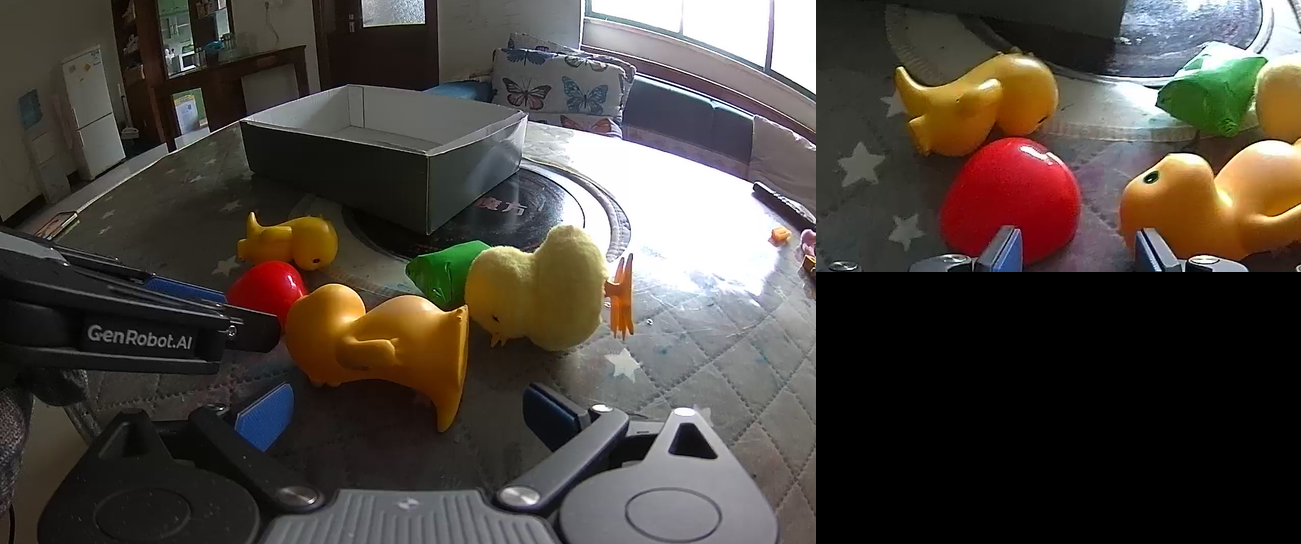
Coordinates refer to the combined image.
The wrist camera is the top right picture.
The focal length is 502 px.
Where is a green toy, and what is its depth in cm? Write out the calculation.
Pixel: (1210, 93)
Opposite edges: (1169, 78), (1253, 99)
Size in pixels = sqrt((1253 - 1169)**2 + (99 - 78)**2) = 87 px
Actual size ~ 4.4 cm
Depth = focal length * actual size / size in pixels = 502 * 4.4 / 87 = 25.4 cm
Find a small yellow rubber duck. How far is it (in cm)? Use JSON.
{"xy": [979, 106], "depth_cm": 20.7}
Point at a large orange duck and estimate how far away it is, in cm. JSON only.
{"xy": [1243, 200], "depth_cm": 17.9}
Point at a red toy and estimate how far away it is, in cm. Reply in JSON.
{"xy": [1013, 200], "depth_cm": 18.9}
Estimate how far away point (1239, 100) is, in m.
0.240
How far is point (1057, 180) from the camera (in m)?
0.198
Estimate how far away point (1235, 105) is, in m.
0.238
